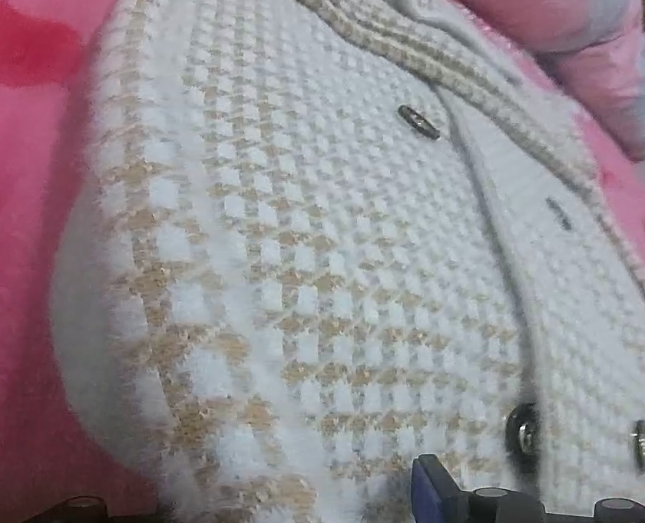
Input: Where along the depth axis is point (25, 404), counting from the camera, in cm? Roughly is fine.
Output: That's 12cm.
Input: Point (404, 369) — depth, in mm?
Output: 169mm from the camera.
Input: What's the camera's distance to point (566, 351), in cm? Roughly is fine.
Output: The depth is 22cm.
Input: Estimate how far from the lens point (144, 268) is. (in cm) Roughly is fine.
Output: Estimated at 11cm.
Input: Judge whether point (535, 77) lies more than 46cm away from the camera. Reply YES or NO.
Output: YES.
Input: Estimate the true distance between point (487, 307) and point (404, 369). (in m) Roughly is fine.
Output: It comes to 0.06m.
